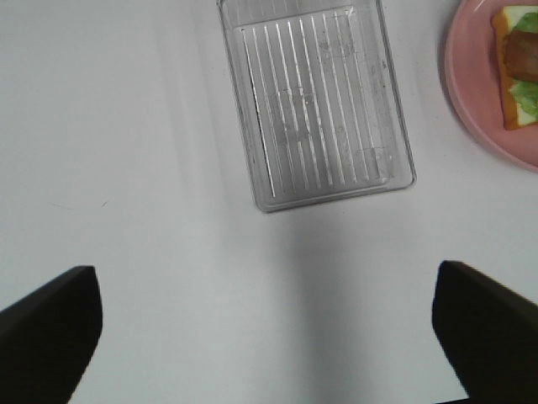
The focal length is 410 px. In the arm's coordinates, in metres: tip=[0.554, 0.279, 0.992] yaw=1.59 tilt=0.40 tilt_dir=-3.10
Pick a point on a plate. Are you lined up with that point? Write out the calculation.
Plate: pixel (472, 69)
Where the gripper would land: (262, 229)
Error right in the image ≈ 0.189 m
Error up in the image ≈ 0.150 m
Image right, in the arm's axes = (cos(yaw), sin(yaw)) = (cos(1.59), sin(1.59)) = (-0.019, 1.000)
Image up, in the arm's axes = (-sin(yaw), cos(yaw)) = (-1.000, -0.019)
Move = error right × image right + error up × image up = 0.189 × (-0.019, 1.000) + 0.150 × (-1.000, -0.019) = (-0.154, 0.186) m
New position = tip + move = (0.554, 0.279) + (-0.154, 0.186) = (0.400, 0.465) m
Distance to move = √((-0.154)² + 0.186²) = 0.241 m
Lined up (within 0.02 m)? 0.241 ≥ 0.02, so no
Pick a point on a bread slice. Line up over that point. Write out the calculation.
Bread slice: pixel (508, 17)
Where the gripper would land: (262, 229)
Error right in the image ≈ 0.212 m
Error up in the image ≈ 0.191 m
Image right, in the arm's axes = (cos(yaw), sin(yaw)) = (cos(1.59), sin(1.59)) = (-0.019, 1.000)
Image up, in the arm's axes = (-sin(yaw), cos(yaw)) = (-1.000, -0.019)
Move = error right × image right + error up × image up = 0.212 × (-0.019, 1.000) + 0.191 × (-1.000, -0.019) = (-0.195, 0.208) m
New position = tip + move = (0.554, 0.279) + (-0.195, 0.208) = (0.359, 0.487) m
Distance to move = √((-0.195)² + 0.208²) = 0.285 m
Lined up to begin with (within 0.02 m)? 0.285 ≥ 0.02, so no
